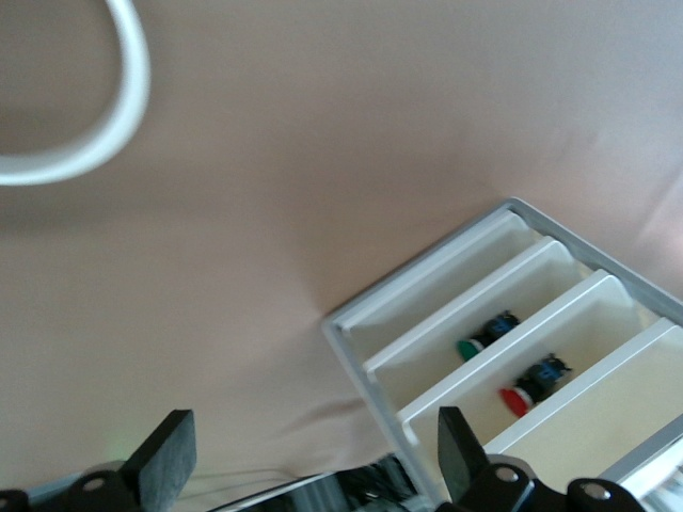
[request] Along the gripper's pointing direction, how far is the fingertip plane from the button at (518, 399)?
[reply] 11.0 inches.
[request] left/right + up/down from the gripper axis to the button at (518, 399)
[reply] Right: 7.9 inches; down: 4.5 inches.
